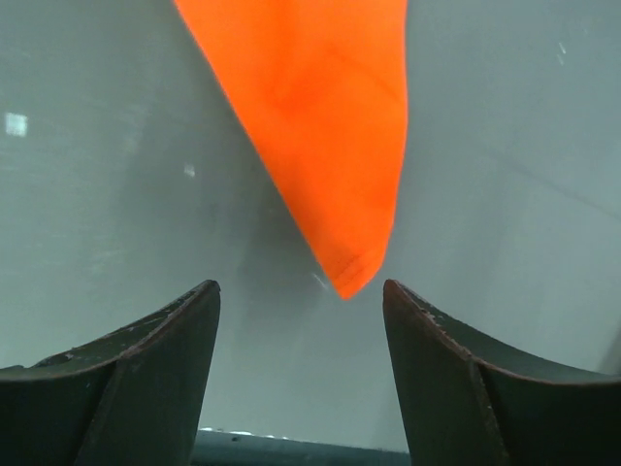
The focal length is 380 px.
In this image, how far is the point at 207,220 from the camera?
163mm

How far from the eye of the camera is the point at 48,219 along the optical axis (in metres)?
0.146

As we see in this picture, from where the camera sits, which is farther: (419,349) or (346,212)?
(346,212)

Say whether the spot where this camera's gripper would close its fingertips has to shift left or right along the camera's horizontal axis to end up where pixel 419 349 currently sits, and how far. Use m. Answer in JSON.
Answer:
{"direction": "right", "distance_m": 0.033}

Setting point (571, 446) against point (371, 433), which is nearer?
point (571, 446)

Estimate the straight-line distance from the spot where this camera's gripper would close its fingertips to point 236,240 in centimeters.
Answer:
4.0

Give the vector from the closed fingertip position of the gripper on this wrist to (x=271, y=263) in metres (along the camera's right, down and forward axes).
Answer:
(-0.014, -0.008, 0.027)

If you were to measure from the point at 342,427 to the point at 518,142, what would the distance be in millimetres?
183

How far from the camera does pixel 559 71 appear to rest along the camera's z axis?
191 millimetres

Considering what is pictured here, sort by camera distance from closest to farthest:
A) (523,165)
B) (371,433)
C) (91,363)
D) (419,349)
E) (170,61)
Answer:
(91,363) < (419,349) < (170,61) < (523,165) < (371,433)

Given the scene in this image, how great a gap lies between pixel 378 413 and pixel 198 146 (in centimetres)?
17.6

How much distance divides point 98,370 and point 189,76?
11.8 centimetres

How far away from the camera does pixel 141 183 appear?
151mm

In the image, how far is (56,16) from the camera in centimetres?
13.0

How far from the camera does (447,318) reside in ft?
0.342

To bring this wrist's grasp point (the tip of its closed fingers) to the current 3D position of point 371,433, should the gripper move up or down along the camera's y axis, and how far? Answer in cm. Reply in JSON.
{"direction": "down", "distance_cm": 9.6}

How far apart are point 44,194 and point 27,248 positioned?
2.3 cm

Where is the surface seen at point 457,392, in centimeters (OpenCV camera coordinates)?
(3.0, 3.2, 7.7)

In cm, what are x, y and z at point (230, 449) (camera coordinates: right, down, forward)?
(-4.2, 11.3, 19.9)

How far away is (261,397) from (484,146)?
0.562ft

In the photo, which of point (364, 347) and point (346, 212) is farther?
point (364, 347)

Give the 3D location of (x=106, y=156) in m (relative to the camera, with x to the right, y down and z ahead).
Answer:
(-0.079, -0.031, 0.145)

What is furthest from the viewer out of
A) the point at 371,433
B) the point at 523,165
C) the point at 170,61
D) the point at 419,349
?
the point at 371,433

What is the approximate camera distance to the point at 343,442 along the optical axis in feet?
0.716

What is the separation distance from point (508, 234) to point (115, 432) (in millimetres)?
207

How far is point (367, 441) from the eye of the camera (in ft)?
0.733

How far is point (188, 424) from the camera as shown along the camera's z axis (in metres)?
0.109
